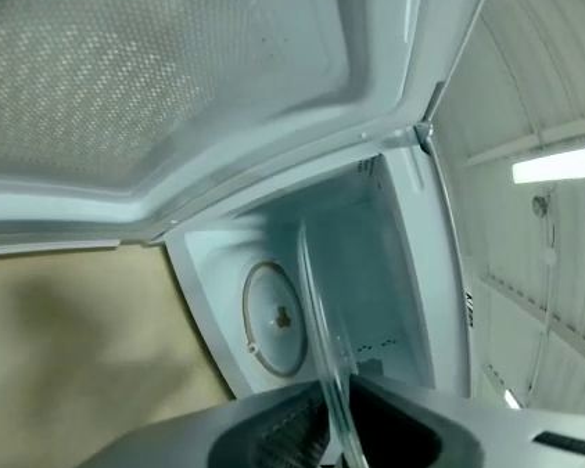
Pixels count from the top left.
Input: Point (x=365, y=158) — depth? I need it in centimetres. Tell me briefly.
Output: Along the camera's viewing axis, point (x=365, y=158) is 14.1 centimetres out.
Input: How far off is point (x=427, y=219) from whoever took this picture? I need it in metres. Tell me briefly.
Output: Looking through the camera, point (x=427, y=219) is about 0.124 metres away.
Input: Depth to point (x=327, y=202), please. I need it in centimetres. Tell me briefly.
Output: The range from the camera to point (x=327, y=202) is 33.1 centimetres.
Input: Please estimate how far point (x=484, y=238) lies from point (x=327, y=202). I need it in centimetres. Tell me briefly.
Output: The 3D distance between point (x=484, y=238) and point (x=327, y=202) comes to 355.7 centimetres.
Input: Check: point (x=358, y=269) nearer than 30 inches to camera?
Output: Yep
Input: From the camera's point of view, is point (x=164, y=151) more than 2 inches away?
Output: Yep
